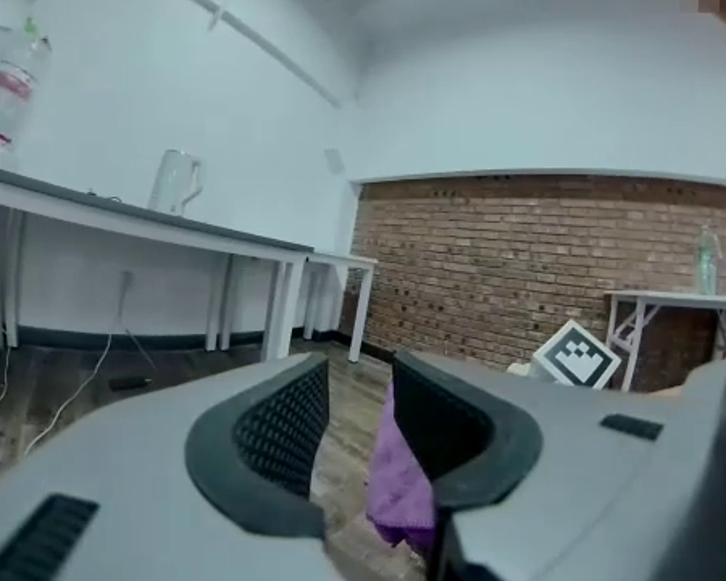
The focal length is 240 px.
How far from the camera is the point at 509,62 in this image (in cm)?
112.2

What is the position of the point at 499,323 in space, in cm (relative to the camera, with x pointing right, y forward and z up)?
(83.8, 142.5, -22.9)

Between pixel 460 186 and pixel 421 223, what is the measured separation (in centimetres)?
38.9

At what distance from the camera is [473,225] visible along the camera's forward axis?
1504 millimetres

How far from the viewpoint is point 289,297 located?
0.934 metres

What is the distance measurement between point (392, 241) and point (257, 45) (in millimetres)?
1772

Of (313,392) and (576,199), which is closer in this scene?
(313,392)

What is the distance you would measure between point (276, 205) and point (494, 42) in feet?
7.058

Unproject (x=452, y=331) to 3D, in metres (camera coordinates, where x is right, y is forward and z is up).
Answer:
(0.591, 1.597, -0.286)

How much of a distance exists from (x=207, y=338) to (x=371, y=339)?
117.9 centimetres

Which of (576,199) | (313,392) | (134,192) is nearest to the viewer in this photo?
(313,392)

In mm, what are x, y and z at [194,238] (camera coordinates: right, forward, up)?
(-480, 597, 131)

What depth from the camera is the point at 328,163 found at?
5.971ft

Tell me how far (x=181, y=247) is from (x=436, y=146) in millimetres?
1793

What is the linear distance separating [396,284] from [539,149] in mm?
1349

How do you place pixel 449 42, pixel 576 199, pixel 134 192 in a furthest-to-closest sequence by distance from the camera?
1. pixel 449 42
2. pixel 576 199
3. pixel 134 192

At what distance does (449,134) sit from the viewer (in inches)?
57.15

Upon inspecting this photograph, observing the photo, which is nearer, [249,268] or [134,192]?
[134,192]

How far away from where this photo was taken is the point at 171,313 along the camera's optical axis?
3.913ft

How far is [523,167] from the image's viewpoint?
47.10 inches

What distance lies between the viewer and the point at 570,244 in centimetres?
116.4

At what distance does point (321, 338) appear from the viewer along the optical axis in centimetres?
204.7

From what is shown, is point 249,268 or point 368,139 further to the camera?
point 368,139
